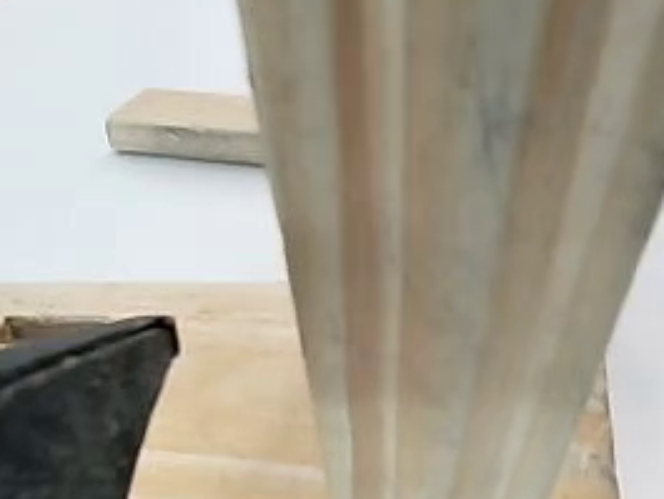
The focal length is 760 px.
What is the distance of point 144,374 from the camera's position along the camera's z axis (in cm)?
9.3

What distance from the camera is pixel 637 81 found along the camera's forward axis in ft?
0.214

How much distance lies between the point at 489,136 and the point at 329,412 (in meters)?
0.057

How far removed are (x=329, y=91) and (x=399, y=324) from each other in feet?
0.107

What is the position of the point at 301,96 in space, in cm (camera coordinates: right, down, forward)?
(-0.3, -1.5, 7.6)

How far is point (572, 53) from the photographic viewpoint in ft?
0.211

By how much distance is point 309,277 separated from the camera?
0.310 ft

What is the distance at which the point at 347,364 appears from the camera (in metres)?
0.103

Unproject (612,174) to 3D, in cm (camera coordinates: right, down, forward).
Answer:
(2.8, -0.8, 7.3)

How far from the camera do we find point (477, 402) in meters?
0.101

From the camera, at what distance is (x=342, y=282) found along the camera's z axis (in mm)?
92

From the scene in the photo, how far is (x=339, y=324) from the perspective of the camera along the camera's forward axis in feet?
0.321

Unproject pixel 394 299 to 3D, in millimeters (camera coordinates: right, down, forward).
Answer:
(8, 6, 91)

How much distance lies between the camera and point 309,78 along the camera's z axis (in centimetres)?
7.4
